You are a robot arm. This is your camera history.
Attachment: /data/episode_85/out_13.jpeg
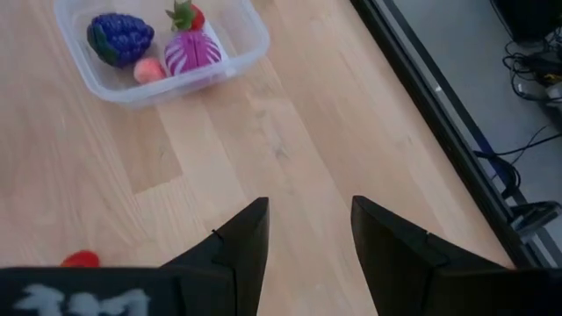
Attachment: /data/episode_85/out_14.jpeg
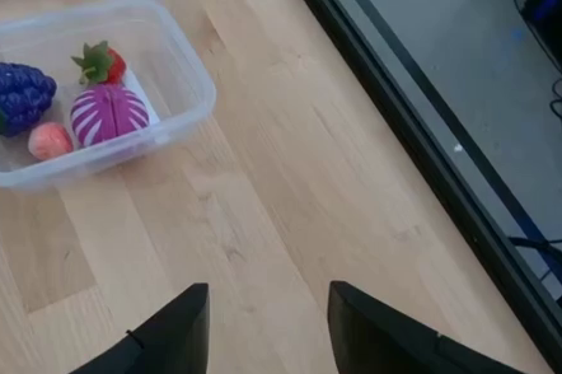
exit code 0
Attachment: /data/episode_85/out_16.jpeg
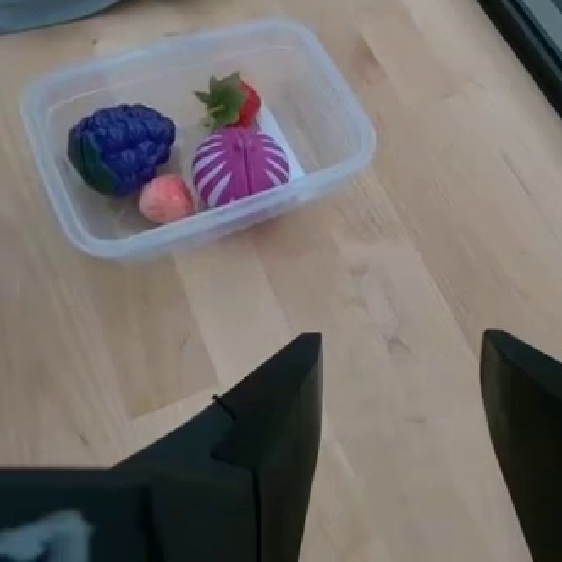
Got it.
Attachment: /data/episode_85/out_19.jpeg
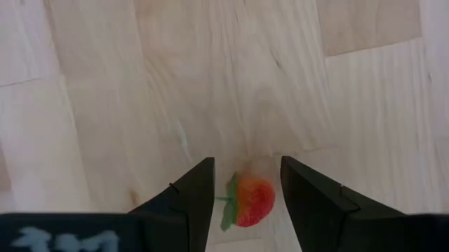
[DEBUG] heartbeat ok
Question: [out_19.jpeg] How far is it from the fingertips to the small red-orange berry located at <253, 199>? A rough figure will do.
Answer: 20 mm.

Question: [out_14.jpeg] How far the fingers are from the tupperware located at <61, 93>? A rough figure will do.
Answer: 287 mm.

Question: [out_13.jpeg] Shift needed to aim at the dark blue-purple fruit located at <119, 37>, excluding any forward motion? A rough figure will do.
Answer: Left: 161 mm and up: 69 mm.

